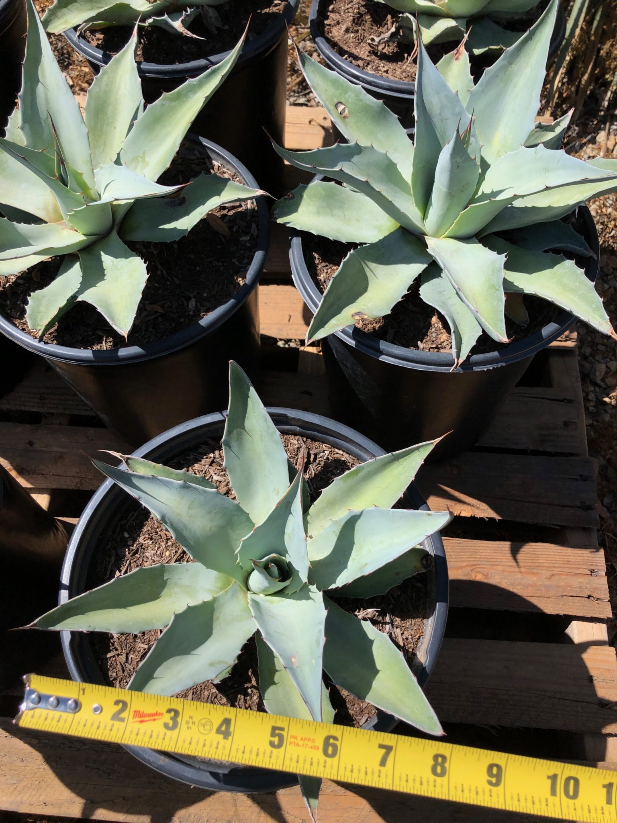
<question>Can you tell if the wooden plank at [513, 488] is closer to the camera than the agave leaf at [137, 599]?</question>
<answer>No</answer>
<question>For this image, is the camera closer to the black plastic nursery pot at [118, 506] or not, when compared with the agave plant at [269, 576]?</question>
<answer>No</answer>
<question>Distance of point [418, 389] from the lens? No need to be exact.</question>
<answer>522 mm</answer>
<question>Is the camera closer to point [556, 652] than to point [218, 124]?</question>
<answer>Yes</answer>
<question>In this image, is point [361, 47] over 250 mm away from the camera?</question>
<answer>Yes</answer>
<question>Checking: how far is the agave leaf at [137, 599] from the black plastic nursery pot at [118, 506]? No need to be exact.</question>
<answer>74 mm</answer>
